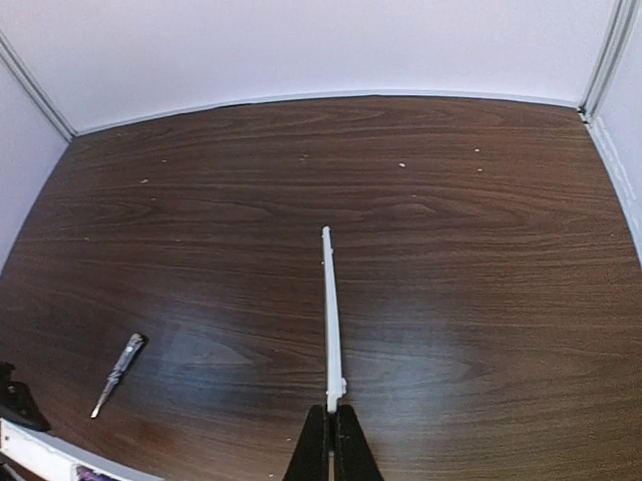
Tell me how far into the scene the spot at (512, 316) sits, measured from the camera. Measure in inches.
~12.5 inches.
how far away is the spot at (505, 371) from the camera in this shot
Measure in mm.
~289 millimeters.
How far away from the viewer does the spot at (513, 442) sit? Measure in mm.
~251 millimeters.
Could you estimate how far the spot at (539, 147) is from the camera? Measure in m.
~0.427 meters.
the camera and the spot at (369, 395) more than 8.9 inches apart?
Yes.
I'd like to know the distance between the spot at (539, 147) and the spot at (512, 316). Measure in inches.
~10.7 inches.
